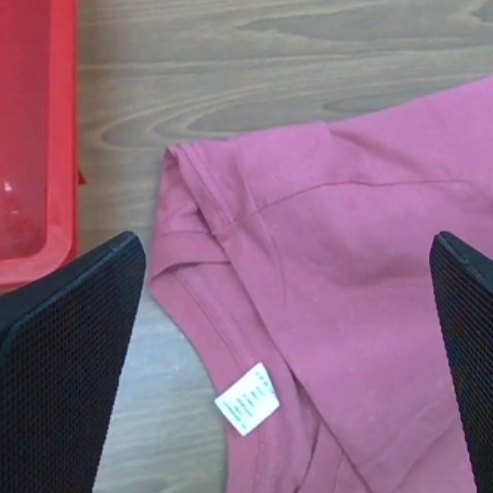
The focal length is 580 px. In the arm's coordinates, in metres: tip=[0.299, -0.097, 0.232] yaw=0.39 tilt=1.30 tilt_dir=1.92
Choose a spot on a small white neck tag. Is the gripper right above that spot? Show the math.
Small white neck tag: at (248, 401)
Going straight down, the gripper lands at: (242, 353)
Error right in the picture ≈ 0.005 m
Error up in the picture ≈ -0.027 m
Picture right, in the arm's axes = (cos(yaw), sin(yaw)) = (cos(0.39), sin(0.39)) = (0.925, 0.380)
Picture up, in the arm's axes = (-sin(yaw), cos(yaw)) = (-0.380, 0.925)
Move = error right × picture right + error up × picture up = 0.005 × (0.925, 0.380) + (-0.027) × (-0.380, 0.925) = (0.015, -0.023) m
Target = tip + move = (0.299, -0.097) + (0.015, -0.023) = (0.314, -0.120) m
Length of the move = √(0.015² + (-0.023)²) = 0.027 m
Lined up (within 0.02 m)? 0.027 ≥ 0.02, so no
